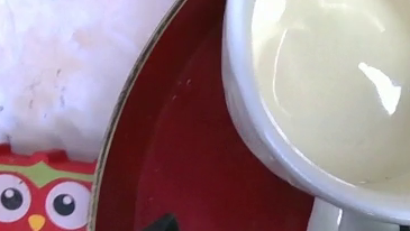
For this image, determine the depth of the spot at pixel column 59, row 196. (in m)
0.185 m or so.
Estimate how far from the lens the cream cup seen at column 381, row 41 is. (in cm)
Approximately 14.0 cm.
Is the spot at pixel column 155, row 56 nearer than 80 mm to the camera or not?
no
